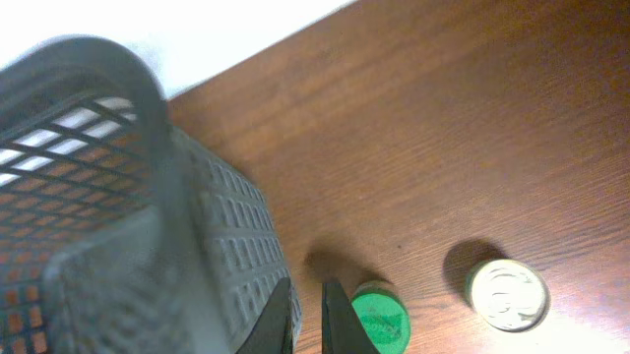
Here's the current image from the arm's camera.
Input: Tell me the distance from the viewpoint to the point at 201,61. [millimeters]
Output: 448
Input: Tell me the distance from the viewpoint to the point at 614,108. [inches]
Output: 14.4
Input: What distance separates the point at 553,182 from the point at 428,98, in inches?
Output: 6.9
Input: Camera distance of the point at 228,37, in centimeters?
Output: 42.6
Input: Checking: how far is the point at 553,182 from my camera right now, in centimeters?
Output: 36.7
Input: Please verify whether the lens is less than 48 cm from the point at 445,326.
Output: Yes.
